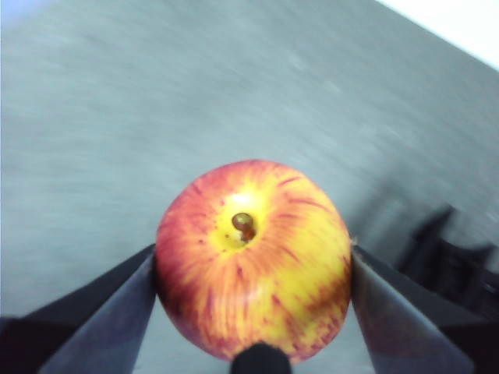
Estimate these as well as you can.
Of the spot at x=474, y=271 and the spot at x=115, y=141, the spot at x=474, y=271 is higher.
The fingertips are 25.8 centimetres off the floor.
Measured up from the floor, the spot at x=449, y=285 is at 2.5 centimetres.
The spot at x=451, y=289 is 2.1 centimetres above the floor.
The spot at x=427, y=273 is 3.0 centimetres above the floor.
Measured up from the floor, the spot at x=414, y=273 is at 3.7 centimetres.
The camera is 39.1 centimetres above the floor.
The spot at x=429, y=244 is 3.2 centimetres above the floor.
